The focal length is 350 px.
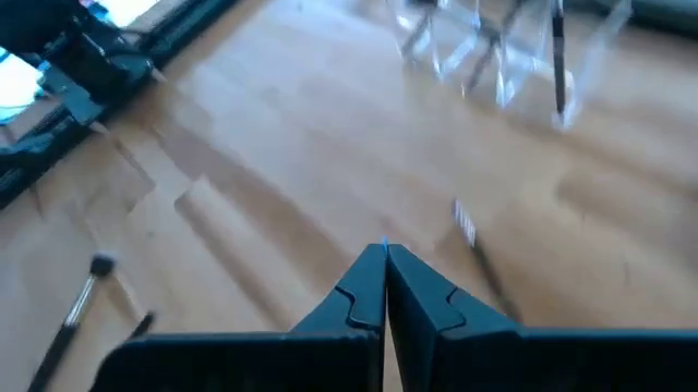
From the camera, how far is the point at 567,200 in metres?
0.27

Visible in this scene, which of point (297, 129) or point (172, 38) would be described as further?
point (172, 38)

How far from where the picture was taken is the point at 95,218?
1.330 feet

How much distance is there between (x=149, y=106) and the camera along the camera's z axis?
47.5 cm

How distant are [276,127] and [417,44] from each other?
179mm

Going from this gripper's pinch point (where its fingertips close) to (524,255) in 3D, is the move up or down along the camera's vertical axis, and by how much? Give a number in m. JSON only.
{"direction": "down", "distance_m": 0.025}

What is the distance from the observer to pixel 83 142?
47.9 centimetres

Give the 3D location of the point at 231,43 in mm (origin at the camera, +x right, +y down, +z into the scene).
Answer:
(-171, -213, 488)

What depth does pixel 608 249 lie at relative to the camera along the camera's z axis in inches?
9.73

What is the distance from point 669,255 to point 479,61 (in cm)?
22.6

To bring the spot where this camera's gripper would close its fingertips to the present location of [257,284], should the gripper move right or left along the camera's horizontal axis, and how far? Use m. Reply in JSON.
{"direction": "left", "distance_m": 0.096}

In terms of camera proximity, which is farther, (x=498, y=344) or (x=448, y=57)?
(x=448, y=57)

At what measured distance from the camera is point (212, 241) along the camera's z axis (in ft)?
1.13

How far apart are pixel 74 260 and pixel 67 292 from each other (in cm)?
3.5

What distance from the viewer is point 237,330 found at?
29.7cm

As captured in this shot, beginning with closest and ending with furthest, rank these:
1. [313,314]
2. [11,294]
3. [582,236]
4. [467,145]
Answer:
[313,314] → [582,236] → [467,145] → [11,294]

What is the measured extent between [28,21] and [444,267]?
50.4 centimetres

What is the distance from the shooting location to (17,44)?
0.39 meters

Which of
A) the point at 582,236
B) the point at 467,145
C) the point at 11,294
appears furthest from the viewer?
the point at 11,294

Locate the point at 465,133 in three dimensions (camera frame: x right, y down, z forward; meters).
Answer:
(0.099, -0.058, 0.322)

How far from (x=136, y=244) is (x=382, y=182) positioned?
267 mm

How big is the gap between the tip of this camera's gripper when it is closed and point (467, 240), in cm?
18.5

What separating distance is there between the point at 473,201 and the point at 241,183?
22.9cm

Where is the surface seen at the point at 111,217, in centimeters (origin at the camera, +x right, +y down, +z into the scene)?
(-27.6, 2.3, 39.9)

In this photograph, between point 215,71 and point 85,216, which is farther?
point 215,71

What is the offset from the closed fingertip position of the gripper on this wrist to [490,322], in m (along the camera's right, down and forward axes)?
(0.013, 0.003, -0.048)

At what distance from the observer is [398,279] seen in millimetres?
83
